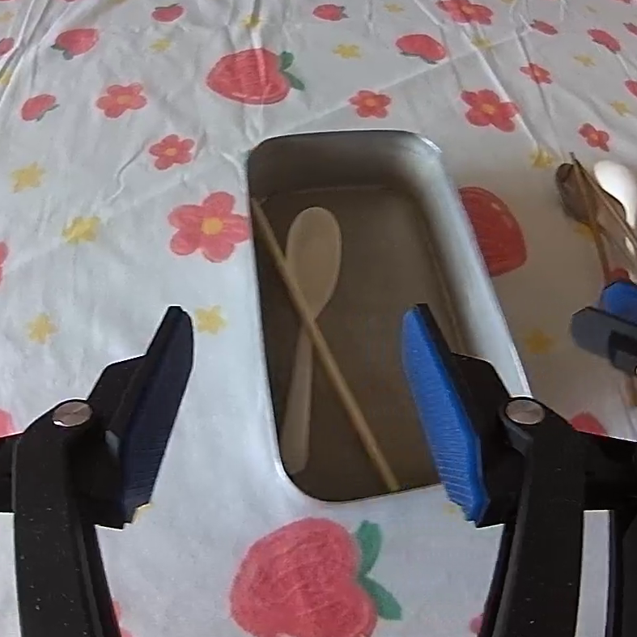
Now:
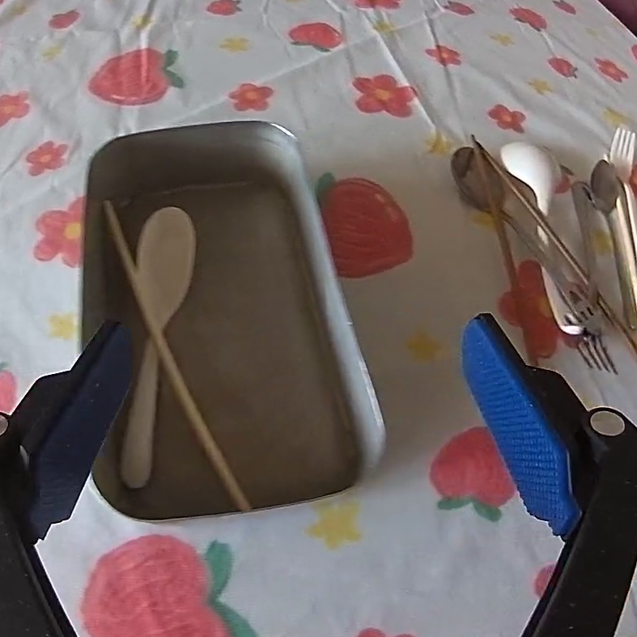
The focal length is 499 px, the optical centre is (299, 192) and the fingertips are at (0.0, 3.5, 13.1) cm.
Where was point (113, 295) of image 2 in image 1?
[263, 290]
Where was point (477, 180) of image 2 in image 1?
[577, 194]
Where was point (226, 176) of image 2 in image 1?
[359, 179]
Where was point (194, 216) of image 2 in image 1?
[338, 217]
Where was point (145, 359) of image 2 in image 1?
[299, 351]
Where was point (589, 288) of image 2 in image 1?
out of view
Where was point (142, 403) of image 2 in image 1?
[298, 393]
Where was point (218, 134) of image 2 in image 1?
[363, 141]
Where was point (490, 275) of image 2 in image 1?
[590, 280]
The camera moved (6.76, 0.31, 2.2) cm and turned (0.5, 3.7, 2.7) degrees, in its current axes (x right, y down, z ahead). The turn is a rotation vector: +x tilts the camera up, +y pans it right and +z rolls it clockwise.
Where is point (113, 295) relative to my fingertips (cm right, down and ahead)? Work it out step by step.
Same point in image 1: (263, 290)
Lens distortion: too large to triangulate
Estimated depth ≈ 26.1 cm
Right of the camera ≈ -10.4 cm
Down from the camera ≈ 5.8 cm
From the fingertips = (right, down, depth) - fingertips = (-10.4, 5.8, 26.1) - (0.0, 3.5, 13.1) = (-10.4, 2.3, 13.0) cm
If I closed now, would that point be between the fingertips? no
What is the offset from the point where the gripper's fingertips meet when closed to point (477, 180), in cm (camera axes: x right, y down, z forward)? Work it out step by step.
Same point in image 1: (577, 194)
Lens distortion: too large to triangulate
Estimated depth ≈ 33.0 cm
Right of the camera ≈ 12.4 cm
Down from the camera ≈ -0.8 cm
From the fingertips = (right, down, depth) - fingertips = (12.4, -0.8, 33.0) - (0.0, 3.5, 13.1) = (12.4, -4.3, 19.9) cm
If I closed now, would that point be between the fingertips? no
